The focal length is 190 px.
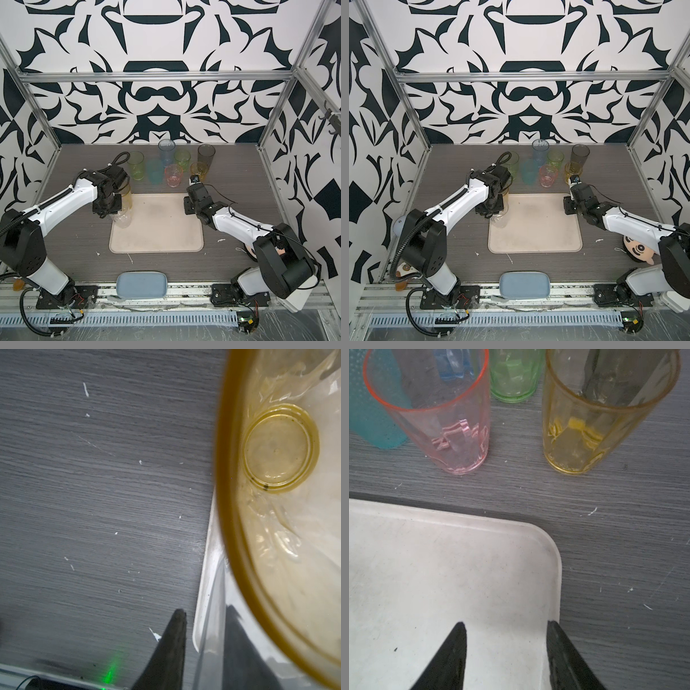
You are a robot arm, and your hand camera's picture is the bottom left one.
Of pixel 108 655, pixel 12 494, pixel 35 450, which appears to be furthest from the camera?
pixel 108 655

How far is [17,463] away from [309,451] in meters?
0.255

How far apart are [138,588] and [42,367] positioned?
200mm

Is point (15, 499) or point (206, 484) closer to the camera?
point (206, 484)

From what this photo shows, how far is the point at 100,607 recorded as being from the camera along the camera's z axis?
239mm

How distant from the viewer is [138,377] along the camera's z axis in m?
0.150

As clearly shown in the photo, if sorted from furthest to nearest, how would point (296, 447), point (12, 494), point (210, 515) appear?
point (12, 494) → point (210, 515) → point (296, 447)

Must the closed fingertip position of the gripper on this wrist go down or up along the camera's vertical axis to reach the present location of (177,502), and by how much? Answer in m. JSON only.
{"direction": "up", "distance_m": 0.062}

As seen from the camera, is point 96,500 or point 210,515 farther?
point 96,500

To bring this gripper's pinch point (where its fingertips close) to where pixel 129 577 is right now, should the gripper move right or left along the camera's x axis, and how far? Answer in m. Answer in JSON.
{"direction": "left", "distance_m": 0.058}

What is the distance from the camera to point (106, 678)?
0.279 m

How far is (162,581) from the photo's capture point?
8.12 inches

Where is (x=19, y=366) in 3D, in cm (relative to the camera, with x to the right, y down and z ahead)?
(-11.9, -11.5, 17.2)

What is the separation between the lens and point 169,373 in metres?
0.143

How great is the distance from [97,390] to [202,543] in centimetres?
14.9

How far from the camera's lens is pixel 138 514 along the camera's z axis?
0.188m

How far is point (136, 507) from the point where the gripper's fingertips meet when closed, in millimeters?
117

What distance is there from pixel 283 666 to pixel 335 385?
23.7cm

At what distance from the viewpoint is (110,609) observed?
0.776 feet

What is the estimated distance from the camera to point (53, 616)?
0.262m

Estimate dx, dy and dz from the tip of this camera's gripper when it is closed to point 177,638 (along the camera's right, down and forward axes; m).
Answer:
(-0.014, -0.006, -0.023)

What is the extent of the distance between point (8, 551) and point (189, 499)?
0.686 feet

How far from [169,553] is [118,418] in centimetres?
12.1

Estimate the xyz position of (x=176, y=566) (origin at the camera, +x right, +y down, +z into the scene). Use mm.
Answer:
(8, 44, 196)

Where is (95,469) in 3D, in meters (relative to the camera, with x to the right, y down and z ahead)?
(-0.065, -0.043, 0.184)

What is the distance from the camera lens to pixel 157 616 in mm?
224

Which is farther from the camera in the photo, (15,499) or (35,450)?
(15,499)
